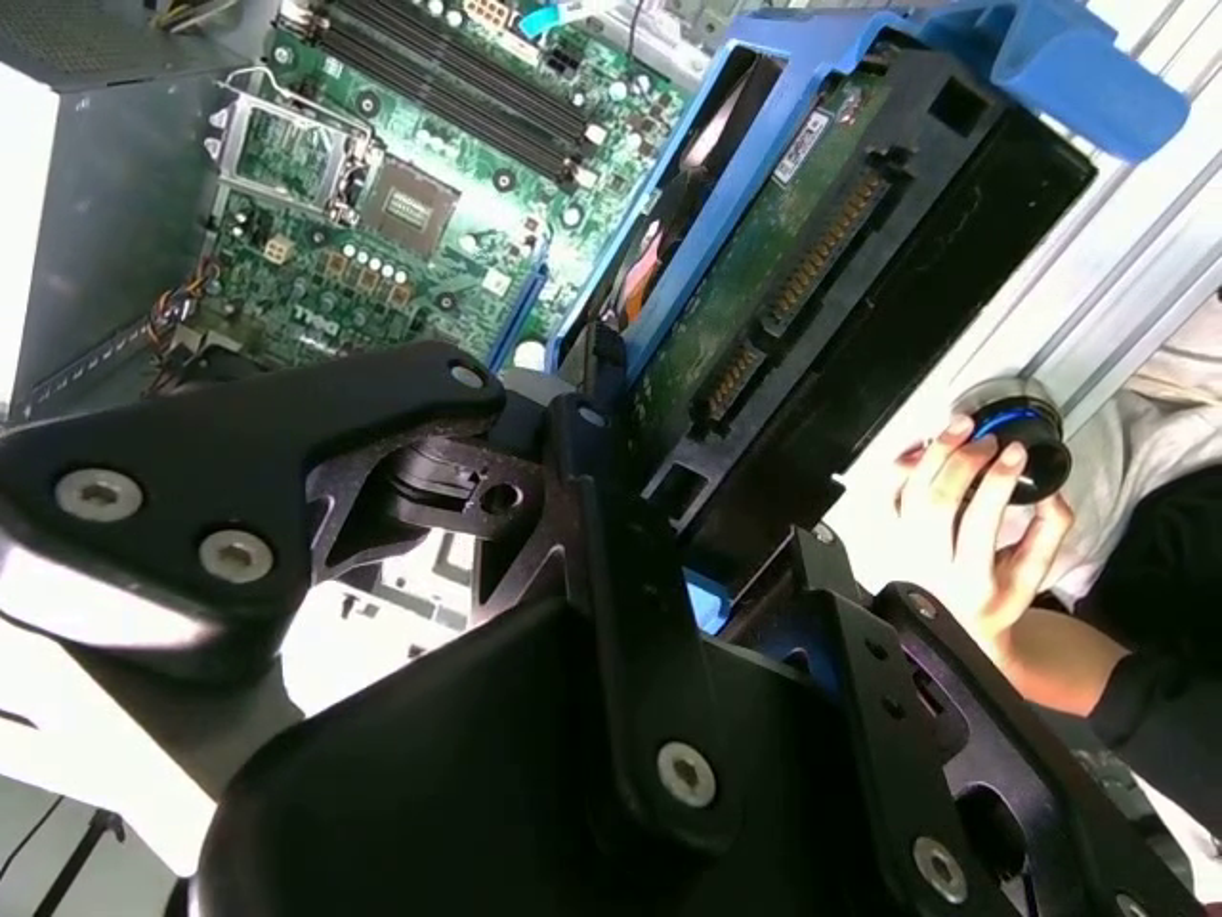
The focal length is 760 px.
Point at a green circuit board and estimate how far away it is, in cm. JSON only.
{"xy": [337, 291], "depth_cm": 42.1}
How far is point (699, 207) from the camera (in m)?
0.167
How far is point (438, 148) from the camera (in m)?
0.376
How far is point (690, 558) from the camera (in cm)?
13.3
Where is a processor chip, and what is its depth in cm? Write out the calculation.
Pixel: (409, 205)
Edges: (373, 188), (446, 225)
Apparent span = √((446 − 373)² + (225 − 188)²) = 82 px
Physical span ≈ 4.1 cm
Depth = focal length × physical span / apparent span = 760 × 4.1 / 82 = 38.0 cm
